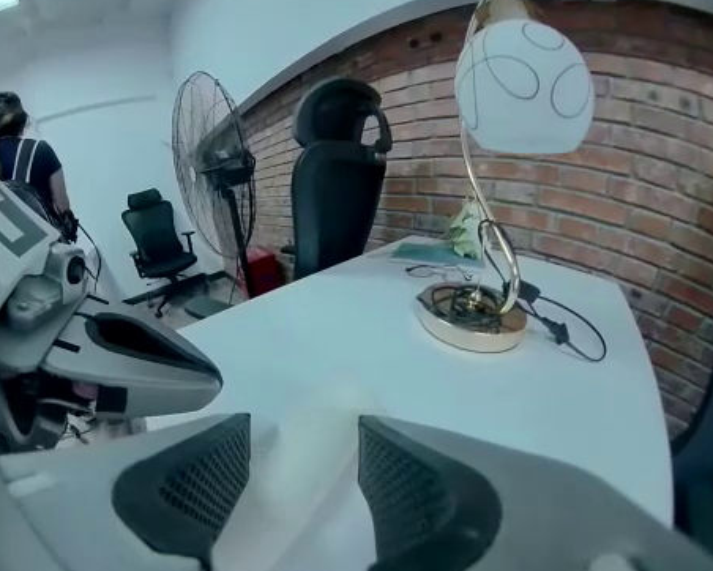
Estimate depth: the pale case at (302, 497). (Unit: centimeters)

13.0 cm.

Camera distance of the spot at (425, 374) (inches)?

9.8 in.

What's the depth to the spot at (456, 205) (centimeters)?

71.9 cm.

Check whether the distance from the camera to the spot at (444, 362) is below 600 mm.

Yes.

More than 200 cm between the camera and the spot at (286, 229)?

No.

